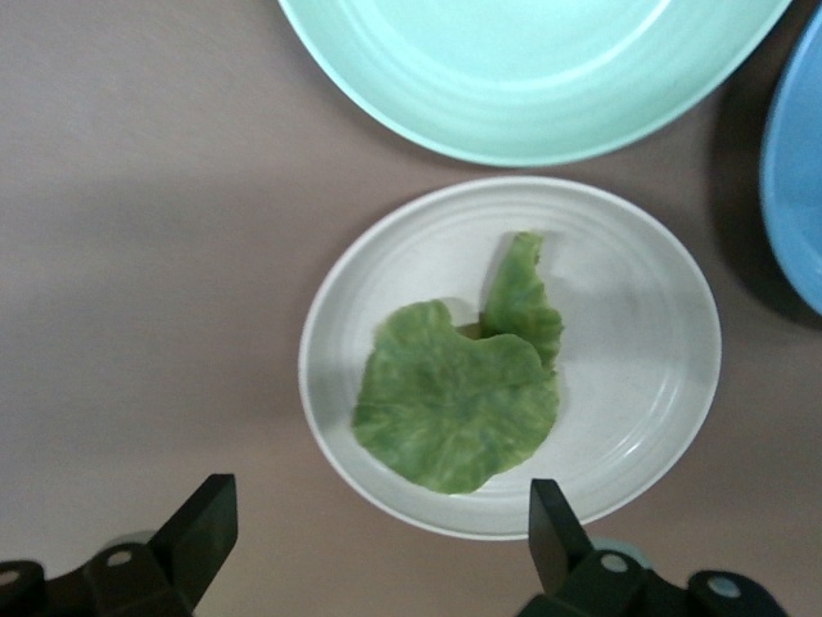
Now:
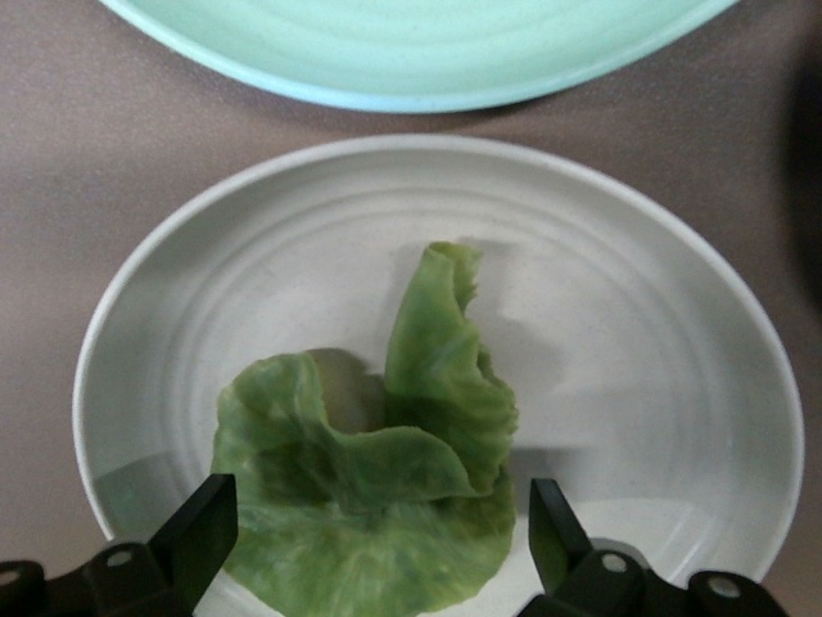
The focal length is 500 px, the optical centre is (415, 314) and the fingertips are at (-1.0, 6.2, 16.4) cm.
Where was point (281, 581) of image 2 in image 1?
[405, 455]
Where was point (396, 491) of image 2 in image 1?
[492, 381]
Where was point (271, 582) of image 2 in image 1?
[399, 456]
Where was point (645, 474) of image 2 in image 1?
[635, 372]
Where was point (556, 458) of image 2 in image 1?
[583, 362]
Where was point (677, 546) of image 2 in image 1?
[654, 415]
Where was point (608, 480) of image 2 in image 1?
[614, 375]
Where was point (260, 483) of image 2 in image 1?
[400, 384]
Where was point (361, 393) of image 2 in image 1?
[467, 324]
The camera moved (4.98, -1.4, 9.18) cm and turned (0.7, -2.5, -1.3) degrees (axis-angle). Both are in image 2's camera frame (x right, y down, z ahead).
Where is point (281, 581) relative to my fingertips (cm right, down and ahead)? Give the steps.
In image 1: (405, 455)
Lens distortion: small
With the camera's turn undone = (405, 455) rotated by (-0.7, 2.5, 1.3) degrees = (424, 462)
Shift in x = 424 - 281 = 143 px
Pixels from centre = 424 - 415 = 9 px
Depth = (focal length * move right - pixels from centre * move ahead) / shift = (500 * 4.98 - 9 * 9.18) / 143 = (2490 - 82.62) / 143 = 2407.38 / 143 = 16.8 cm
Right of the camera = (x - centre x) * depth / focal length = (281 - 415) * 16.8 / 500 = -4.5 cm
Down from the camera = (y - centre y) * depth / focal length = (581 - 314) * 16.8 / 500 = 9.0 cm
Offset = (right, down, depth) - fingertips = (-4.5, 9.0, 16.8) - (-1.0, 6.2, 16.4) = (-3.5, 2.8, 0.4) cm
Between the fingers? no
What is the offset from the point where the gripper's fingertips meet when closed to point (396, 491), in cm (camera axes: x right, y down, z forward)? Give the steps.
In image 1: (492, 381)
Lens distortion: small
With the camera's turn undone = (492, 381) rotated by (-0.7, 2.5, 1.3) degrees = (513, 390)
Shift in x = 513 - 396 = 117 px
Pixels from centre = 513 - 415 = 98 px
Depth = (focal length * move right - pixels from centre * move ahead) / shift = (500 * 4.98 - 98 * 9.18) / 117 = (2490 - 899.64) / 117 = 1590.36 / 117 = 13.6 cm
Right of the camera = (x - centre x) * depth / focal length = (396 - 415) * 13.6 / 500 = -0.5 cm
Down from the camera = (y - centre y) * depth / focal length = (491 - 314) * 13.6 / 500 = 4.8 cm
Offset = (right, down, depth) - fingertips = (-0.5, 4.8, 13.6) - (-1.0, 6.2, 16.4) = (0.5, -1.4, -2.8) cm
Between the fingers? maybe
